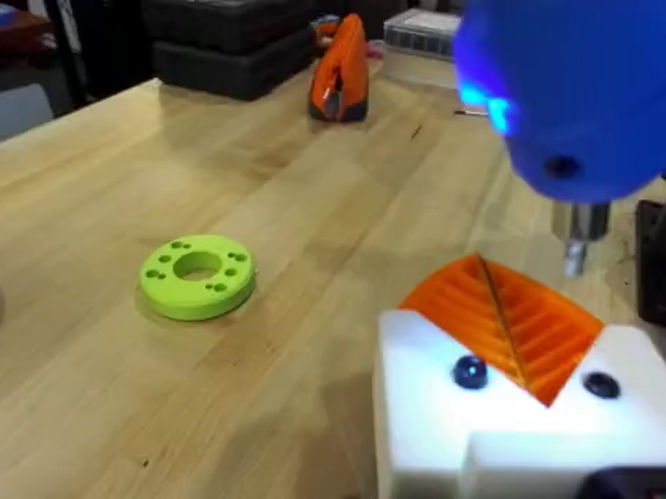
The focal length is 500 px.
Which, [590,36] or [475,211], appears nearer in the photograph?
[590,36]

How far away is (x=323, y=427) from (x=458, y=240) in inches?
9.53

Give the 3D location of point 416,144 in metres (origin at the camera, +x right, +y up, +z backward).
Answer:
(0.109, 0.135, -0.651)

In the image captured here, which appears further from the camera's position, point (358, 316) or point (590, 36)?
point (358, 316)

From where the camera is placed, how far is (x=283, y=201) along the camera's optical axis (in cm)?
53.1

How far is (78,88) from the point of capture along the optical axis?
8.373 ft

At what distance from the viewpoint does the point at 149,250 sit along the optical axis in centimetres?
45.7

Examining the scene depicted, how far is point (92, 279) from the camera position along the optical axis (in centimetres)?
42.4

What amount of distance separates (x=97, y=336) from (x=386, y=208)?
0.958ft

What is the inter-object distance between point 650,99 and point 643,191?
0.590m

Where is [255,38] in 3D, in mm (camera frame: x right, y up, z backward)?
(-108, 298, -722)

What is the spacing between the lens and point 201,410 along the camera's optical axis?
0.327 metres

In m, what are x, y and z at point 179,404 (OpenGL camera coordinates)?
(-0.099, -0.100, -0.331)

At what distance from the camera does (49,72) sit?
304.1 cm

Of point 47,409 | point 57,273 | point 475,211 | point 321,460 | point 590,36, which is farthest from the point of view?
point 475,211

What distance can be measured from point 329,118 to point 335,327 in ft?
1.228

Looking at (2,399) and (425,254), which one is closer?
(2,399)

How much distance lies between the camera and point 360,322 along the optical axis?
394 millimetres

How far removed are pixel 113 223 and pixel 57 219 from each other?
5.2 cm

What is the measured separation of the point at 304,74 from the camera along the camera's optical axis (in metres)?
0.845

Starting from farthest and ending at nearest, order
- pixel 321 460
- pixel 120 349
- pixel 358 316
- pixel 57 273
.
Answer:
1. pixel 57 273
2. pixel 358 316
3. pixel 120 349
4. pixel 321 460

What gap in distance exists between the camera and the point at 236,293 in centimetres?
39.2

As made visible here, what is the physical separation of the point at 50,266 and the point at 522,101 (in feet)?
1.455
